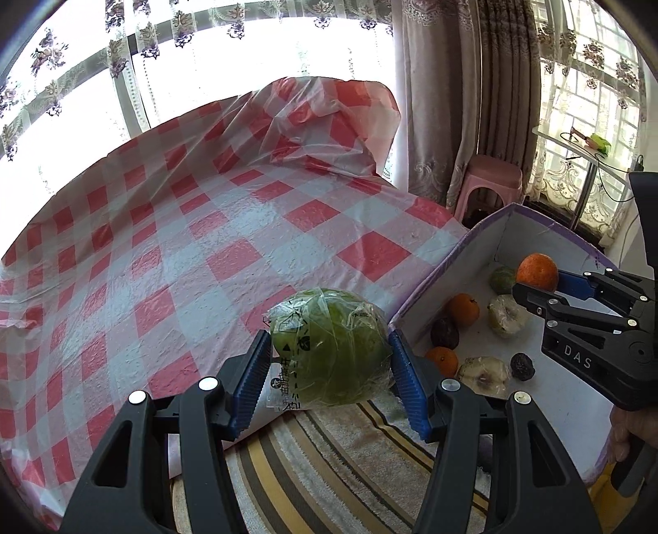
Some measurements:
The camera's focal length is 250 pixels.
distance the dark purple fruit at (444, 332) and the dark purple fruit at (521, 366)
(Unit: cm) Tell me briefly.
Just about 11.0 centimeters.
